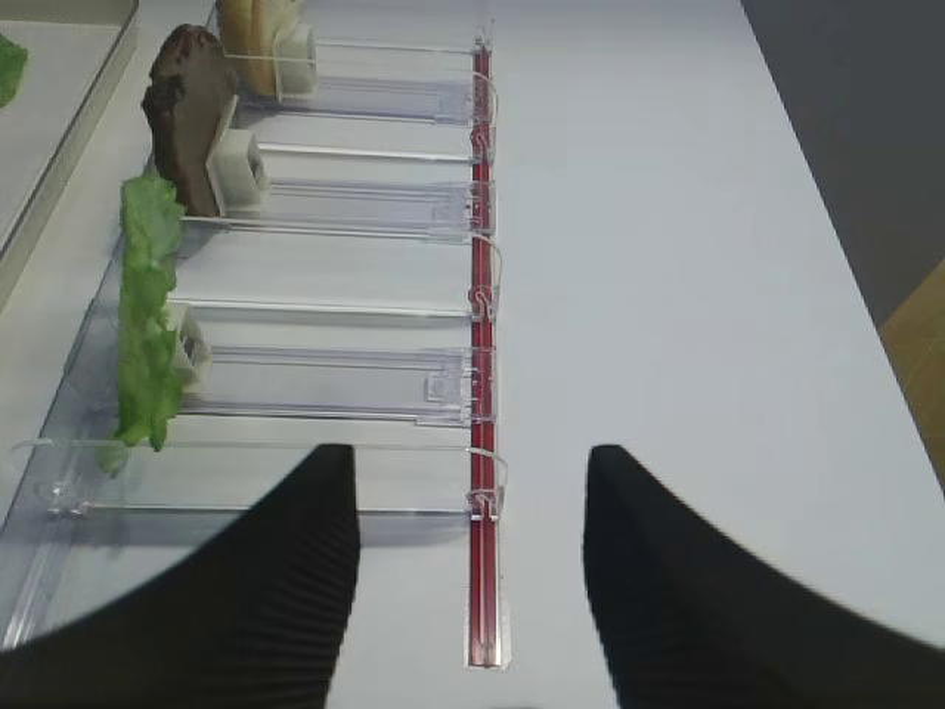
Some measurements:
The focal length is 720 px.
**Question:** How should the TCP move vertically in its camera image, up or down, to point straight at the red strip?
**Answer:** down

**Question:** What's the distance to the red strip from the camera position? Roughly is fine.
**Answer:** approx. 29 cm

